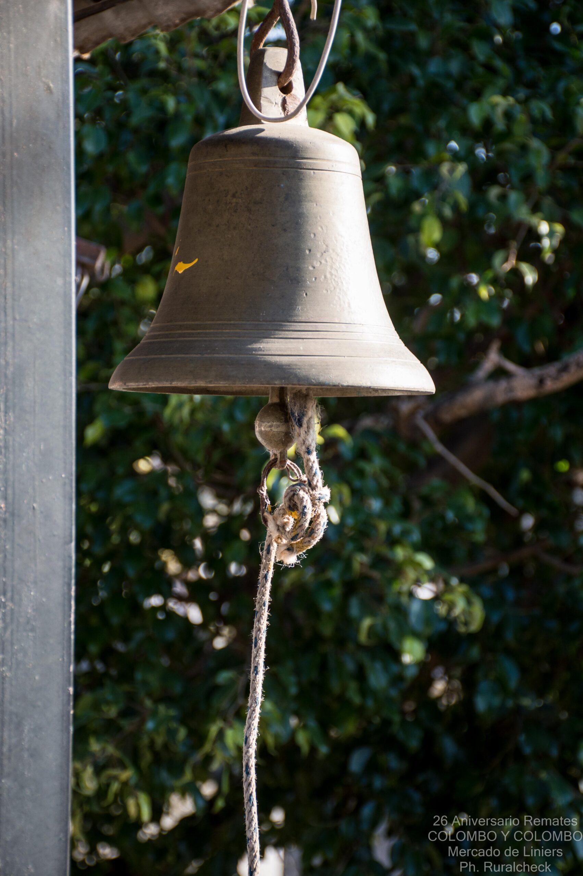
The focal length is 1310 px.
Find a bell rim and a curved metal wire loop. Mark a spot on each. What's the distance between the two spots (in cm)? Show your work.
Bell rim: pixel (277, 374), depth ≈ 75.7 cm
Curved metal wire loop: pixel (263, 485), depth ≈ 79.7 cm
Offset across the image ≈ 6.6 cm
Depth offset = 79.7 − 75.7 = 4.0 cm
Total distance = √(offset across the image² + depth offset²) = √(6.6² + 4.0²) = 7.7 cm
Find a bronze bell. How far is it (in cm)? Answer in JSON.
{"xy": [273, 269], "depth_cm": 81.3}
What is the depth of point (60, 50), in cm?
71.4
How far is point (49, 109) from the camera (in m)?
0.708
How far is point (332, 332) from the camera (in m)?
0.802
